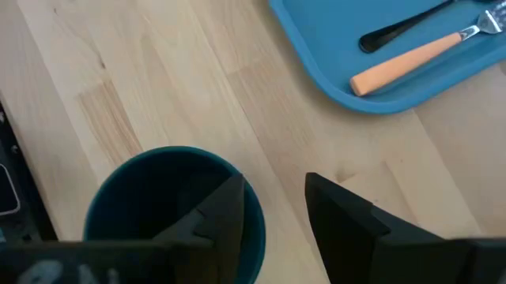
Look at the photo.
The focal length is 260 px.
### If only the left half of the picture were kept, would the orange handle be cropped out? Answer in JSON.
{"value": "yes"}

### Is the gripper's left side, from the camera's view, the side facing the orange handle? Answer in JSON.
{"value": "no"}

